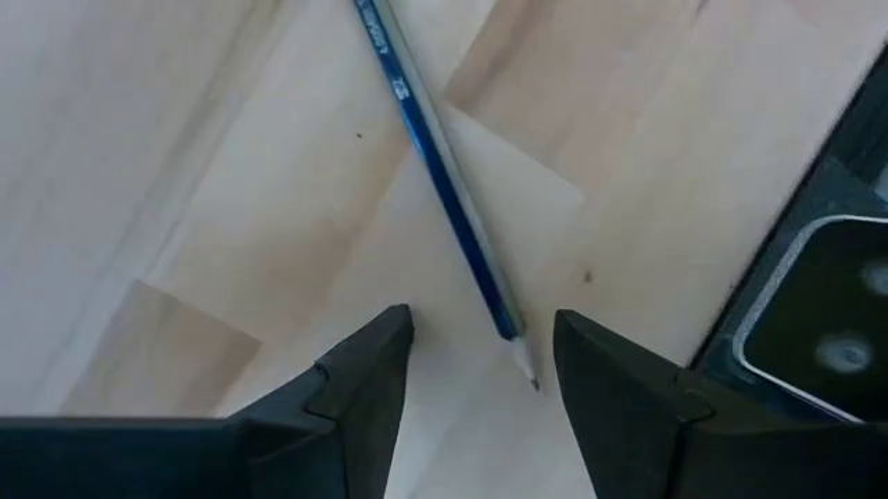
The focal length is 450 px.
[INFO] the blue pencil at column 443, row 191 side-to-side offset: Left: 1.1 centimeters.
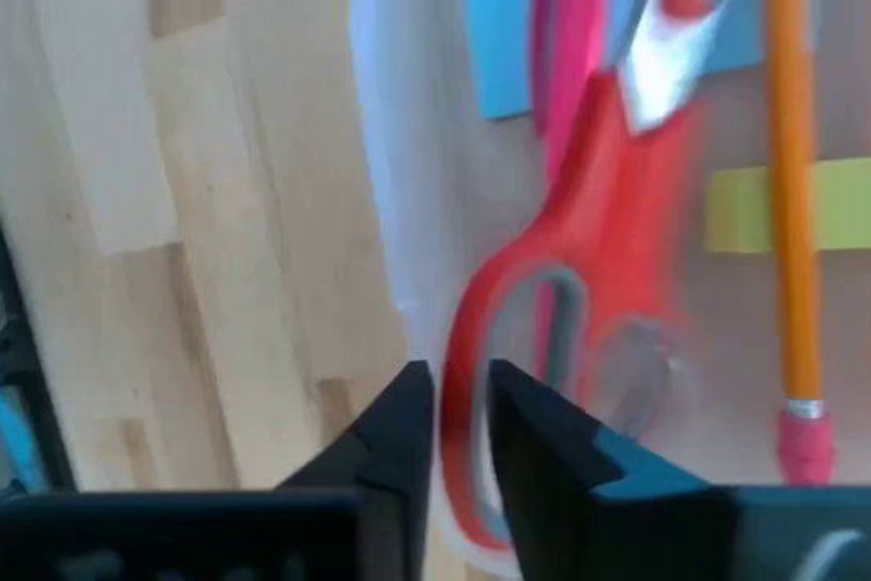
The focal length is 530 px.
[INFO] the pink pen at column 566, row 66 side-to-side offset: Right: 2.3 centimeters.
